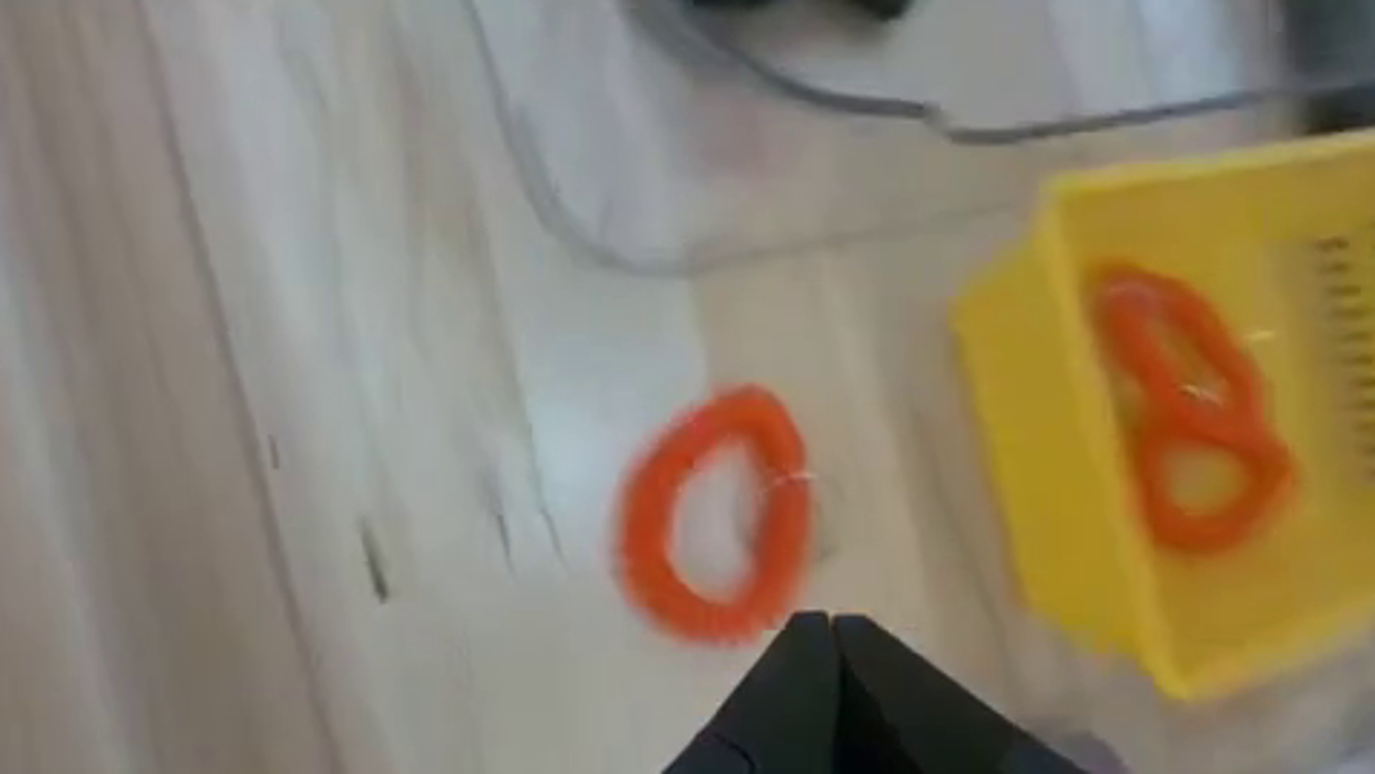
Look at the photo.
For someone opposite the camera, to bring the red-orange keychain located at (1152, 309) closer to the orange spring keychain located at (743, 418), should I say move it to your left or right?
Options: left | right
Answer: right
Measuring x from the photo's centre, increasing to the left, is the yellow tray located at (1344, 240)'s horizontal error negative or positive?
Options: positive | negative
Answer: negative
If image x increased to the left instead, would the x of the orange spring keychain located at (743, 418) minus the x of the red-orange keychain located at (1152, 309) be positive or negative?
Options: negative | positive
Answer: positive
